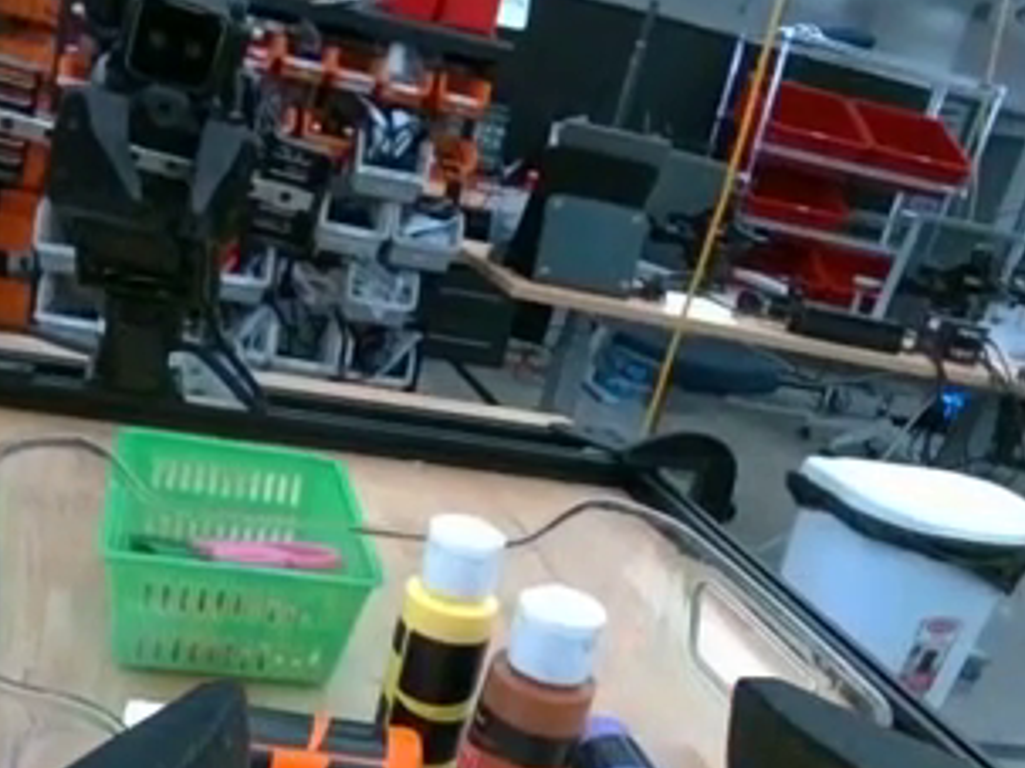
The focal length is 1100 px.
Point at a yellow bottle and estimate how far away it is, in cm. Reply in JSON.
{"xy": [448, 617], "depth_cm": 37.5}
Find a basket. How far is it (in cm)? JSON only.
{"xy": [214, 617], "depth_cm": 43.6}
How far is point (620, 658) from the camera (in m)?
0.552
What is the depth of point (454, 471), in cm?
78.0
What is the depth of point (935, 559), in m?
1.987
